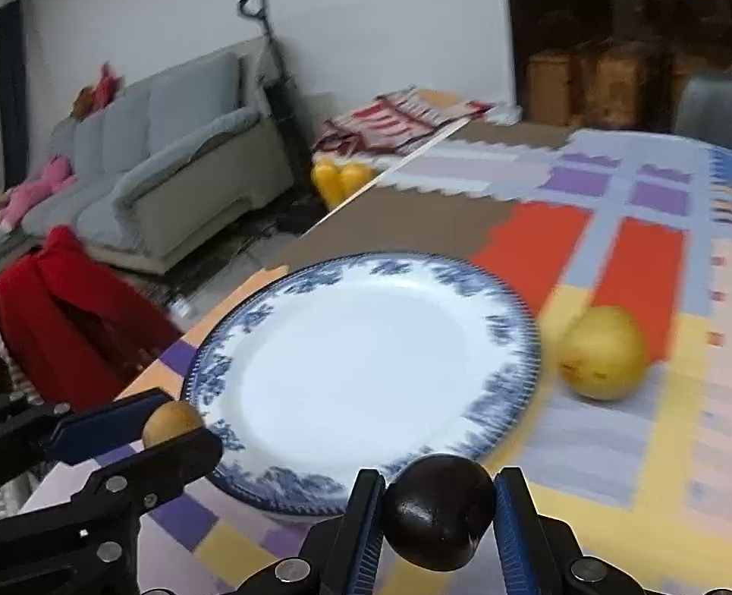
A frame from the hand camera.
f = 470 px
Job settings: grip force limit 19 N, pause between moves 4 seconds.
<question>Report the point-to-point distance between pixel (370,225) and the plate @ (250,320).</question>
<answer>about 6.1 inches</answer>
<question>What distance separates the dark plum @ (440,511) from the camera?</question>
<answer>about 3.8 inches</answer>
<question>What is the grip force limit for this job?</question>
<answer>The grip force limit is 19 N.</answer>
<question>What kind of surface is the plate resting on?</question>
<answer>A table with a colourful patterned cloth</answer>
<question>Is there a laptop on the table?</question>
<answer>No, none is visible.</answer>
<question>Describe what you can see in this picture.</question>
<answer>A white plate with a blue patterned rim sits on a table with a colourful cloth, next to a round yellow-green fruit. Black gripper fingers in the foreground hold a dark, shiny round object, and another gripper at the left holds a small brownish one. A grey sofa and a red cloth are visible in the background.</answer>
